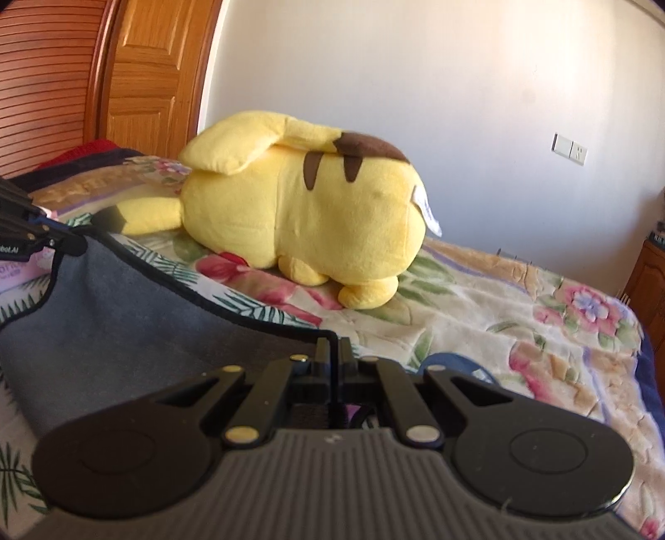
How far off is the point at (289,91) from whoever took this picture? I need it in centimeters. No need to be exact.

approx. 132 centimeters

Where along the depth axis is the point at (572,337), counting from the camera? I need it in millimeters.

approx. 413 millimeters

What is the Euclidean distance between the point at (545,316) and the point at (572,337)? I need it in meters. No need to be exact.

approx. 0.07 meters

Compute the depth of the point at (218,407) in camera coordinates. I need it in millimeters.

approx. 66 millimeters

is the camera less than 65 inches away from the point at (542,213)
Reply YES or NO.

YES

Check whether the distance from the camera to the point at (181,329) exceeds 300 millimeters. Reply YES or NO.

NO

